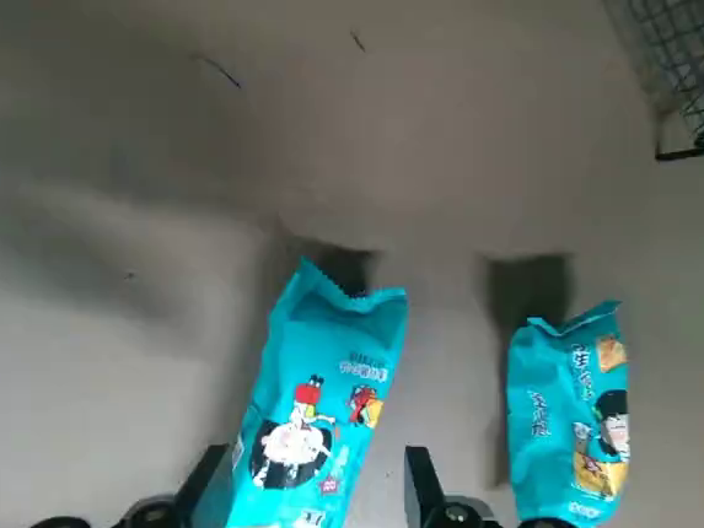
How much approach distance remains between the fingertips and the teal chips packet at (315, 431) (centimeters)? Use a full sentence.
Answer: Measured along the approach axis, the fingertips are short of the teal chips packet at (315, 431) by 1.2 centimeters.
